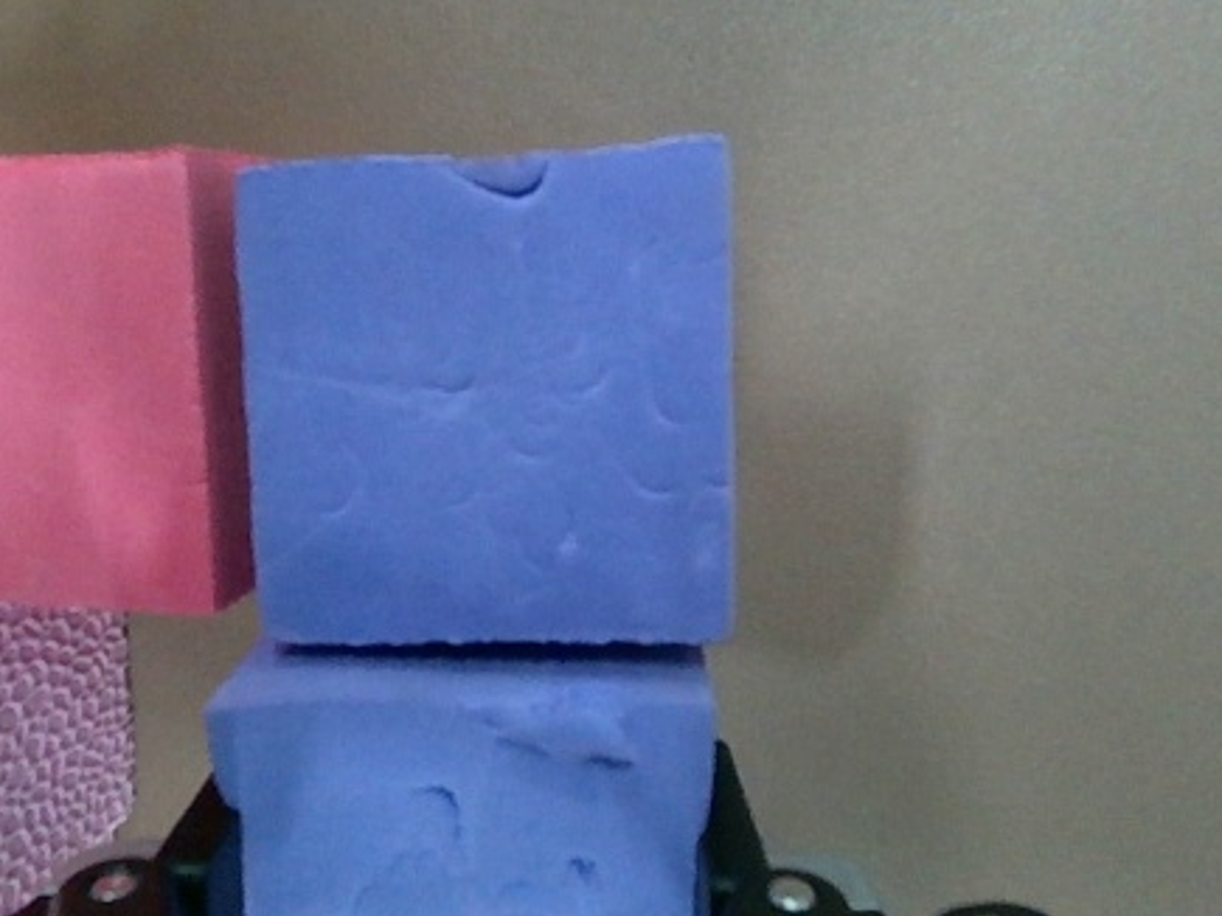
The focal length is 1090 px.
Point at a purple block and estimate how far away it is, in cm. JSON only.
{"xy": [490, 338], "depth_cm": 12.6}
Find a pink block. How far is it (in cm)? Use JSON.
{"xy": [15, 338], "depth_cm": 13.7}
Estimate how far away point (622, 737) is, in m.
0.126
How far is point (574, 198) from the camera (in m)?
0.123
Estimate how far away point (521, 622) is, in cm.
13.0
